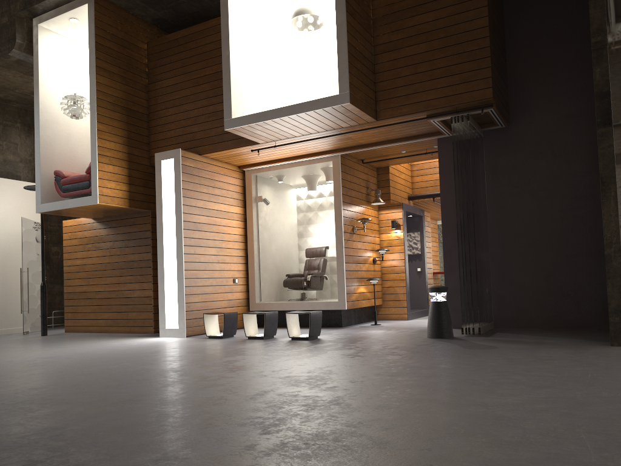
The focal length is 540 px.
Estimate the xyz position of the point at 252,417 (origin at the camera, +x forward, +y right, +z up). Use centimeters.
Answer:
(320, -35, -94)

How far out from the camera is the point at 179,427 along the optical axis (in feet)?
9.93

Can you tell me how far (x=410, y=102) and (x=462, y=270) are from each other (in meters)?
2.42

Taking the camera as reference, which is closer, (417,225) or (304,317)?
(304,317)

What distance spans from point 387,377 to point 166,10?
816 centimetres

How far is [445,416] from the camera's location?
9.97 ft

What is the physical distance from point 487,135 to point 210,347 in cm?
522

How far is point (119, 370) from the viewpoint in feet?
17.5

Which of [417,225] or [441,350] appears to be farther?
[417,225]

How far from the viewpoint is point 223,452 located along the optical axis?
2.54 metres

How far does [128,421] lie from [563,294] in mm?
6544

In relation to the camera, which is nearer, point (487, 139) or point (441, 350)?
point (441, 350)

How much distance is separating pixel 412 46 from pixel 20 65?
7365mm

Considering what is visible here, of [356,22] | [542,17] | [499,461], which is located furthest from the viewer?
[542,17]

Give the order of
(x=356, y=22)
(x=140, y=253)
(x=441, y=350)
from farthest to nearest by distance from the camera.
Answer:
(x=140, y=253) > (x=356, y=22) > (x=441, y=350)

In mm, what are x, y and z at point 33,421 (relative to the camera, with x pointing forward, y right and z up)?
(3309, -1709, -995)

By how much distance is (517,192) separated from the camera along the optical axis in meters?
8.05

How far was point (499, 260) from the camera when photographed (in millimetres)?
8152

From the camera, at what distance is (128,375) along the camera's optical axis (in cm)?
495

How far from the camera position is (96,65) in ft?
29.2

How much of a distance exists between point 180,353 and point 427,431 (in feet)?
14.3

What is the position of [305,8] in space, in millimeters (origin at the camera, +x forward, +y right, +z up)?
(7747, -74, 3628)

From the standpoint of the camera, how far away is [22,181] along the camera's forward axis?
12219mm
